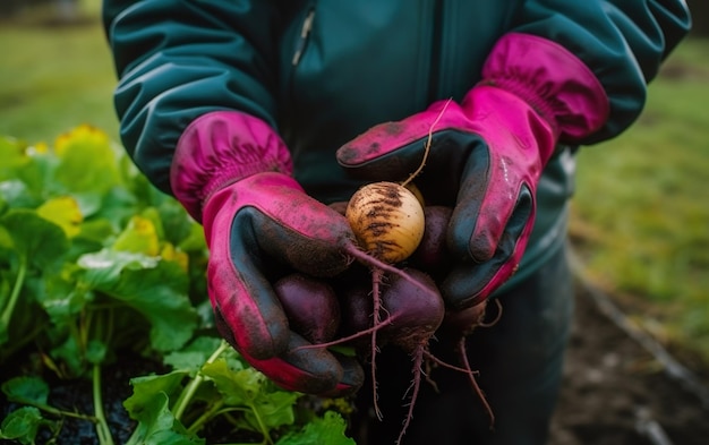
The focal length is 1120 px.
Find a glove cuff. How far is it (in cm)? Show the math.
Pixel: (549, 84)
Endpoints: (496, 44), (604, 123)
Size in the image = √((604 − 496)² + (123 − 44)²) = 134 px
Actual size ≈ 11.3 cm
Depth = focal length × actual size / size in the image = 1120 × 11.3 / 134 = 94.4 cm
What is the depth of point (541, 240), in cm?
107.1
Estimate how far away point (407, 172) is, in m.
0.893
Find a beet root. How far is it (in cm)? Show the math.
Pixel: (434, 242)
Endpoints: (430, 274), (438, 206)
Size in the image = √((438 − 430)² + (274 − 206)²) = 68 px
Actual size ≈ 5.2 cm
Depth = focal length × actual size / size in the image = 1120 × 5.2 / 68 = 85.6 cm
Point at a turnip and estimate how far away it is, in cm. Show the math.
Pixel: (386, 220)
Endpoints: (362, 187), (409, 255)
Size in the image = √((409 − 362)² + (255 − 187)²) = 83 px
Actual size ≈ 6.2 cm
Depth = focal length × actual size / size in the image = 1120 × 6.2 / 83 = 83.7 cm
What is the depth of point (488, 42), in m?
0.991
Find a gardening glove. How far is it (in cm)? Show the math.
Pixel: (261, 245)
Endpoints: (215, 113), (310, 392)
Size in the image = √((310 − 215)² + (392 − 113)²) = 295 px
Actual size ≈ 21.7 cm
Depth = focal length × actual size / size in the image = 1120 × 21.7 / 295 = 82.4 cm
